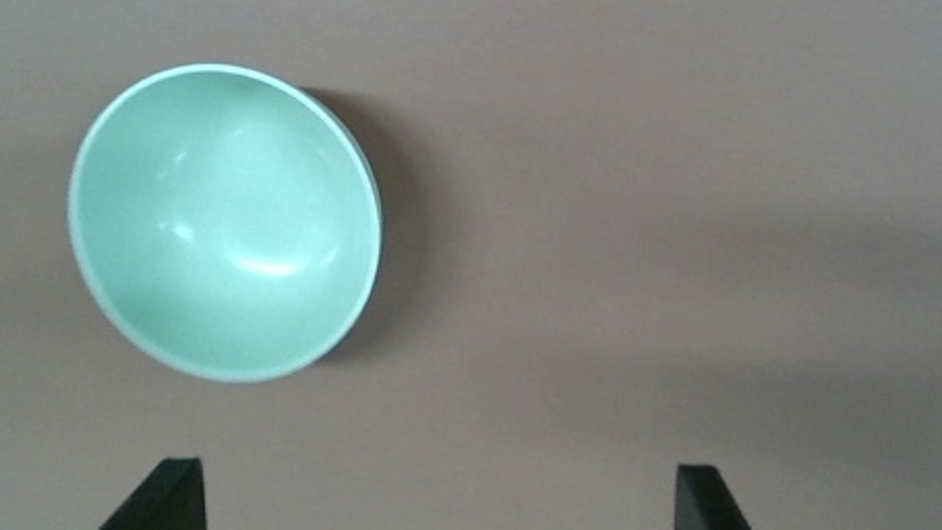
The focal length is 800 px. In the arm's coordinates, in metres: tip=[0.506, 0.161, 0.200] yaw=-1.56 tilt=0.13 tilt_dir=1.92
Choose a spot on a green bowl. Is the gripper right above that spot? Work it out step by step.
Green bowl: pixel (226, 197)
Spot straight below the gripper: (528, 245)
Offset right in the picture ~ -0.142 m
Offset up in the picture ~ 0.023 m
Picture right, in the arm's axes = (cos(yaw), sin(yaw)) = (cos(-1.56), sin(-1.56)) = (0.011, -1.000)
Picture up, in the arm's axes = (-sin(yaw), cos(yaw)) = (1.000, 0.011)
Move = offset right * picture right + offset up * picture up = -0.142 * (0.011, -1.000) + 0.023 * (1.000, 0.011) = (0.021, 0.142) m
Goal = tip + move = (0.506, 0.161) + (0.021, 0.142) = (0.527, 0.303) m
Length of the move = sqrt(0.021**2 + 0.142**2) = 0.144 m
Lined up (within 0.02 m)? 0.144 >= 0.02, so no
